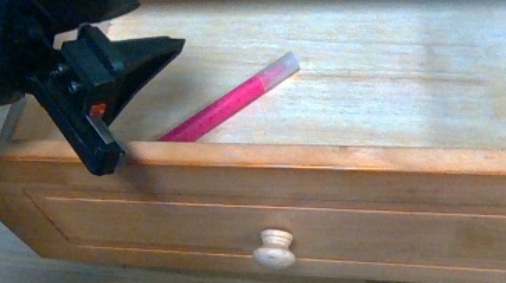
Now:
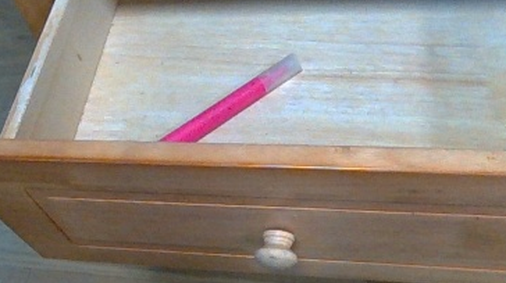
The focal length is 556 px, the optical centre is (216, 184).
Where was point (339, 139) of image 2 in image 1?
[338, 138]
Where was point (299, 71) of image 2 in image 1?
[297, 70]
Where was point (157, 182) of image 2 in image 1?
[155, 182]
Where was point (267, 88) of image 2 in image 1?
[265, 87]
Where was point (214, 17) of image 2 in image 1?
[213, 16]
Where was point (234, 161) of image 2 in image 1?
[231, 161]
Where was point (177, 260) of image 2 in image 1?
[175, 259]
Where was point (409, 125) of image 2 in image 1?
[407, 124]
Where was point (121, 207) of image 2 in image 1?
[119, 207]
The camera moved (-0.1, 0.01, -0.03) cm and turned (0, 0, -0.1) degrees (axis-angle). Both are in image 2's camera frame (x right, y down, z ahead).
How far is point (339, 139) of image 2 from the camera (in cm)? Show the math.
Same point in image 1: (338, 138)
Lens distortion: small
Corrected for the turn = (338, 138) rotated by (0, 0, 0.1) degrees = (338, 138)
Disparity in x = 338 − 339 = -1 px, too small to triangulate
Depth ≈ 38.7 cm
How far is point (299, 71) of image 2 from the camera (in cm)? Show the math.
Same point in image 1: (297, 70)
Lens distortion: small
Corrected for the turn = (297, 70) rotated by (0, 0, 0.1) degrees = (297, 70)
Disparity in x = 297 − 299 = -2 px, too small to triangulate
Depth ≈ 41.9 cm
